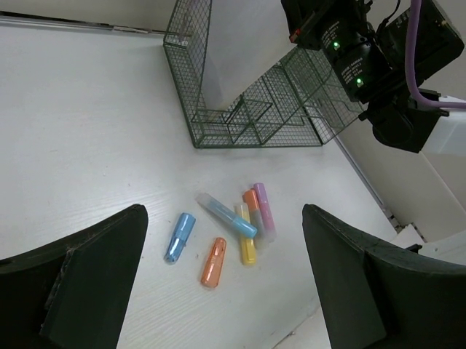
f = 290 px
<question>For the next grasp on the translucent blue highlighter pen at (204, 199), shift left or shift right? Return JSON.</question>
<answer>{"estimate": "left"}</answer>
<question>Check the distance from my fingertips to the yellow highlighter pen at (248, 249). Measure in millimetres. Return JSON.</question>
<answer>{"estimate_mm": 371}</answer>
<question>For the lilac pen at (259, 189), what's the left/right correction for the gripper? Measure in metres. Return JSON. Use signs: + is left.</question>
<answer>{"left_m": -0.057}</answer>
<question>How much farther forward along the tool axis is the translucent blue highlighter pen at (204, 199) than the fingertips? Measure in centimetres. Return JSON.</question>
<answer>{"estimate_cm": 21.3}</answer>
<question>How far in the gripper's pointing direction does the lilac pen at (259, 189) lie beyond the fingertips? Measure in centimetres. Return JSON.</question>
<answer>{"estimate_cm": 26.8}</answer>
